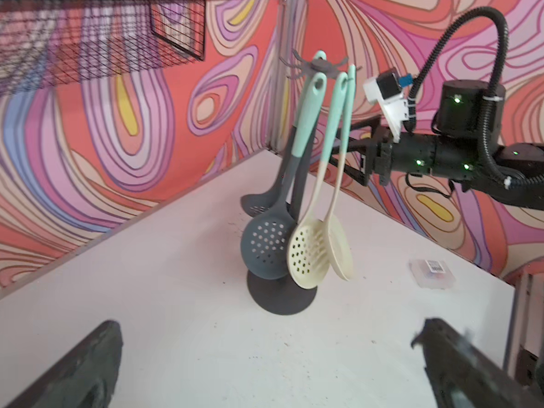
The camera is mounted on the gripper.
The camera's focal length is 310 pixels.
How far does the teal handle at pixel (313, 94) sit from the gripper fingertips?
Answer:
29.8 cm
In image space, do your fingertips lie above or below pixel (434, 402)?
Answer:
above
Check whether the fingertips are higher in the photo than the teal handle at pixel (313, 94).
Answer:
no
